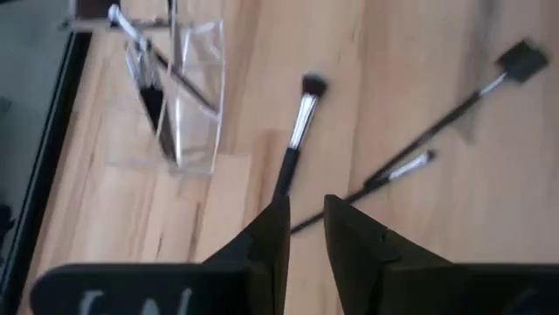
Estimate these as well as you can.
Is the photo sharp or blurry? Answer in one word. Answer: Blurry
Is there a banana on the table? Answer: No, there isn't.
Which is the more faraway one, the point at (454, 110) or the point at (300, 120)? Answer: The point at (300, 120)
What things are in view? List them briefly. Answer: Brushes, a clear holder, a wooden surface, black gripper
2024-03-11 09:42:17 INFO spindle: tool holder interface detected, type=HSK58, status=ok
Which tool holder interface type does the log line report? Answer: The log line reports the type HSK58.
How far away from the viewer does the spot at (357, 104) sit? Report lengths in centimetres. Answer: 23.9 cm
